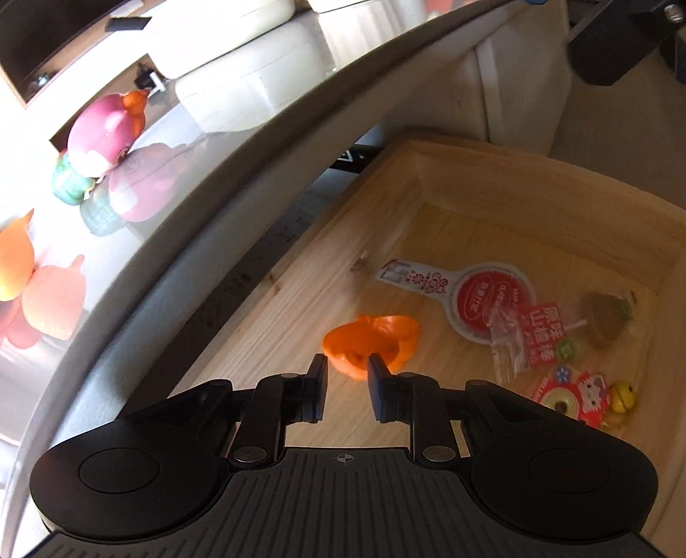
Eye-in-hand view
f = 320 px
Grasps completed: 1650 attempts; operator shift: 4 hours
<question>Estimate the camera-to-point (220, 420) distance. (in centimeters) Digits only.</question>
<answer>7.8</answer>
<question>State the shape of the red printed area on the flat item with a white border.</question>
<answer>Round, like a disc.</answer>
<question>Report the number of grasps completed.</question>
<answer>1650 attempts</answer>
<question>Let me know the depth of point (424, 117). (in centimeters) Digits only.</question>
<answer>19.6</answer>
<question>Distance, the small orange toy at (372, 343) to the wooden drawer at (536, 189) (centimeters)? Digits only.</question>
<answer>13.4</answer>
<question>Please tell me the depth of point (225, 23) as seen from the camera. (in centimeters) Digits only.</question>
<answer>22.9</answer>
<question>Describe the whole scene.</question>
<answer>A black two-fingered gripper points into an open wooden drawer holding an orange object, a flat red-and-white item, a clear packet with a red label and a few small colourful trinkets. Above the drawer is a glossy white surface with pink, teal and orange toys and some white containers on it.</answer>
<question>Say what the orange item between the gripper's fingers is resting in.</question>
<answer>It is resting in an open, light-coloured wooden drawer.</answer>
